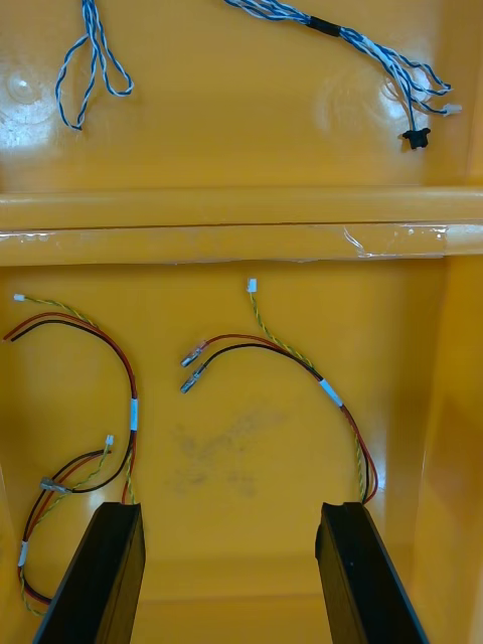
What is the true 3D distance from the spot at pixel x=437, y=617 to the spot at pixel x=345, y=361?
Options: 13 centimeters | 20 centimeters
20 centimeters
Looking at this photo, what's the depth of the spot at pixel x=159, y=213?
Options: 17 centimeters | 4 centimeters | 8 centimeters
17 centimeters
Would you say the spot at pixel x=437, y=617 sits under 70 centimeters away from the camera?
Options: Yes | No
Yes
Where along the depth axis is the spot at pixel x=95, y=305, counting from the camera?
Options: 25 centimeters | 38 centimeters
25 centimeters
